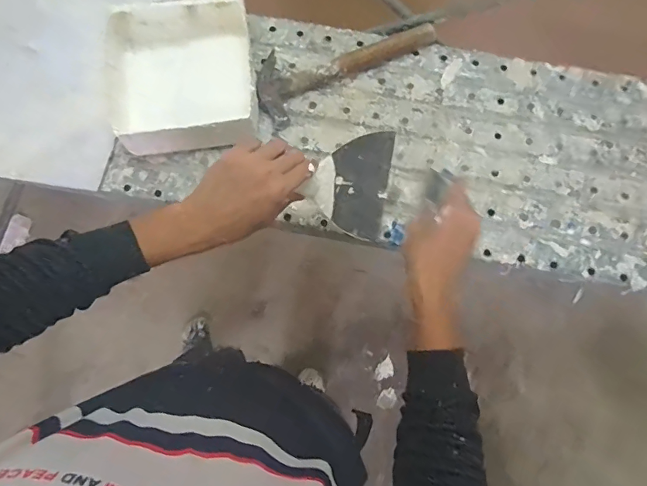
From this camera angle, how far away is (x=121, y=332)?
5.225 feet

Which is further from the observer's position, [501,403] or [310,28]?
[501,403]

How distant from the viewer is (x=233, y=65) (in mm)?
758

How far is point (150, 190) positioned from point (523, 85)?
0.649 meters

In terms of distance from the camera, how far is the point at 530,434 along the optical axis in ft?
4.752

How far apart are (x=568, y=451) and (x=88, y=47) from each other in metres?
1.768

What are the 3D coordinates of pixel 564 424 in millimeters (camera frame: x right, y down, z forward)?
(833, 629, 1471)

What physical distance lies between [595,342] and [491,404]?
431 millimetres

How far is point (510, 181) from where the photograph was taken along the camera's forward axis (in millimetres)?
687

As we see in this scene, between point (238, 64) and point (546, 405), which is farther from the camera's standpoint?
point (546, 405)

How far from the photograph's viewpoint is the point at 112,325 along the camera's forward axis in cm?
158.8

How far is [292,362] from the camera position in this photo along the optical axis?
1.571 meters

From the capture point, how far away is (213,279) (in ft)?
5.392

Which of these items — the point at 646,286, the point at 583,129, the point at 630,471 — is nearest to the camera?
the point at 646,286

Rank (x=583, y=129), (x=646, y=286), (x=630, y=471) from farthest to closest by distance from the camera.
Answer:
1. (x=630, y=471)
2. (x=583, y=129)
3. (x=646, y=286)

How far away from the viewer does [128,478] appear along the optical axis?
288 millimetres

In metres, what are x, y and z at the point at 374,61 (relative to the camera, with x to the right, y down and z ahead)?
(0.087, -0.313, 0.733)

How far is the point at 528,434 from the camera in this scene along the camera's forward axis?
1451mm

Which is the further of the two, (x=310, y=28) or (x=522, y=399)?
(x=522, y=399)

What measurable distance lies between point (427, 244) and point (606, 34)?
0.667 metres

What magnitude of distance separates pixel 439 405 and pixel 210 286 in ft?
4.317

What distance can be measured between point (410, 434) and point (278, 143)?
356mm

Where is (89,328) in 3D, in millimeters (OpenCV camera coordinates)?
(-869, 319, 1581)
